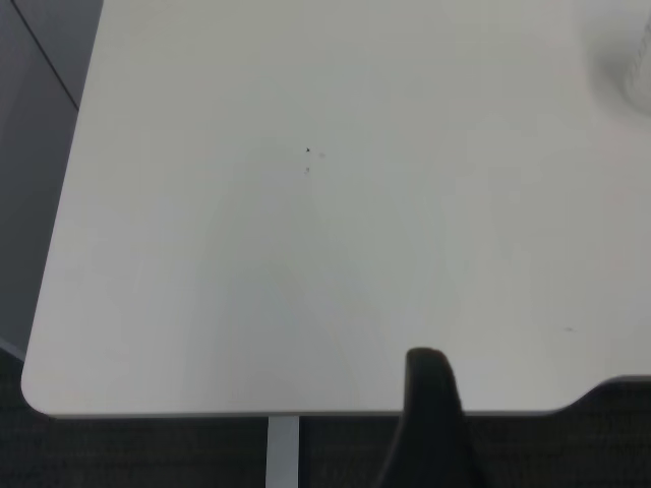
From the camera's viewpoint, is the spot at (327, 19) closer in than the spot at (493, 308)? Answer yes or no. No.
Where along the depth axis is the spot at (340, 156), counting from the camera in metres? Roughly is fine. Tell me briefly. The spot at (340, 156) lies at roughly 0.57 m from the camera.
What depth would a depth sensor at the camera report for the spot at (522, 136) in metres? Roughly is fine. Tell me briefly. The distance between the lens and the spot at (522, 136) is 0.57 m.
